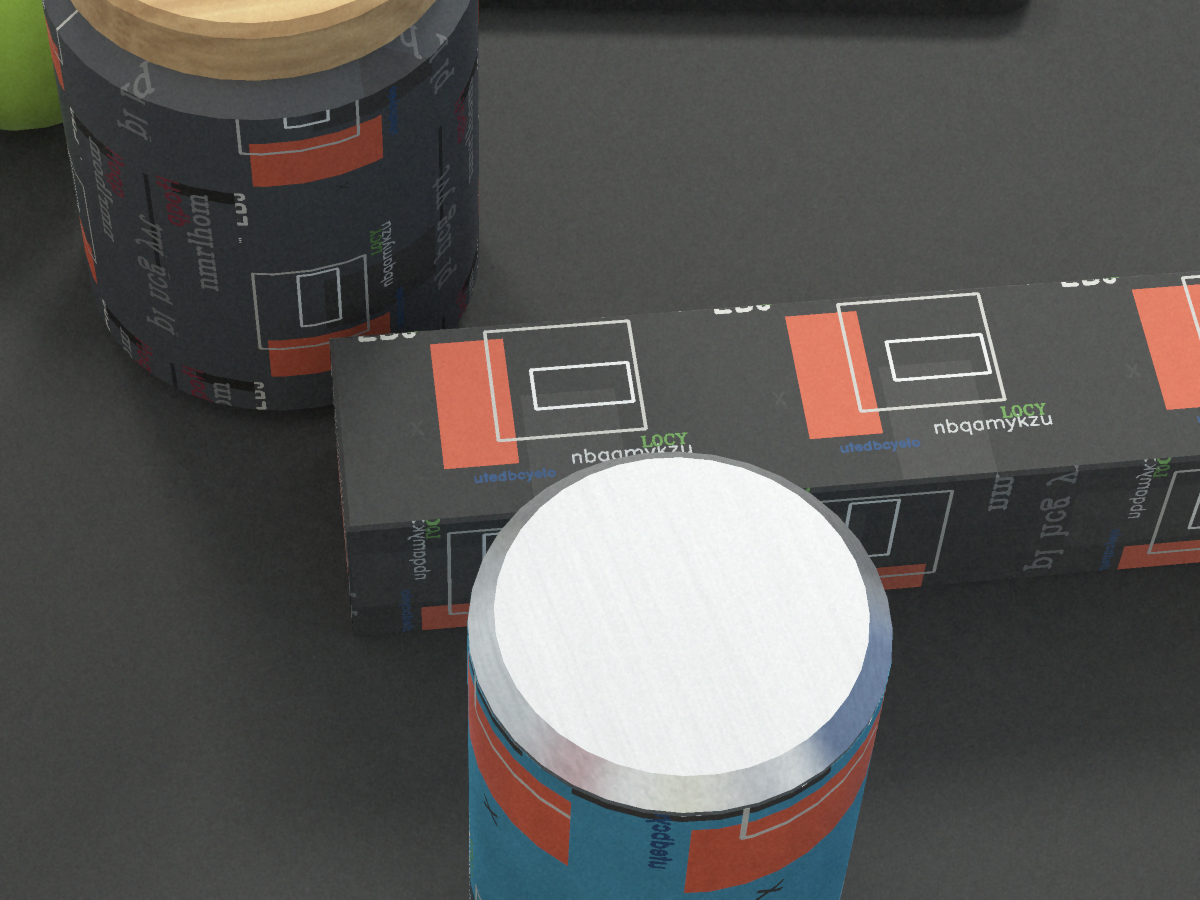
**What is the depth value of the spot at (462, 664) (cm)? Format: JSON**
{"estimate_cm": 59}

**Tell me whether the spot at (532, 483) is closer to the camera than the can at (671, 688). Format: JSON**
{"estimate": false}

**depth from camera for the spot at (600, 791)
Use cm. Format: JSON**
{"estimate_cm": 44}

